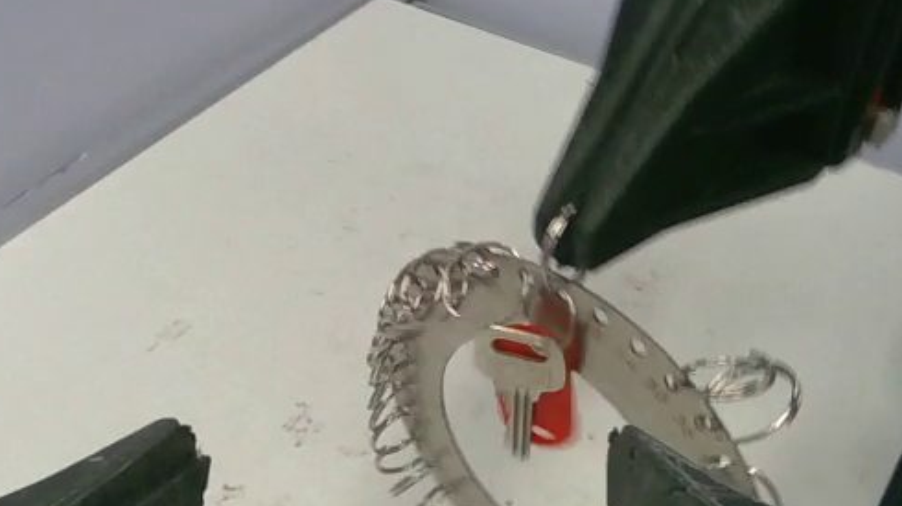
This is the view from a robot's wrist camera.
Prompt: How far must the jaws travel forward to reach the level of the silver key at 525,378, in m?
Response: about 0.041 m

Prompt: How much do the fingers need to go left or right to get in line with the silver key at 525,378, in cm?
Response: right by 3.0 cm

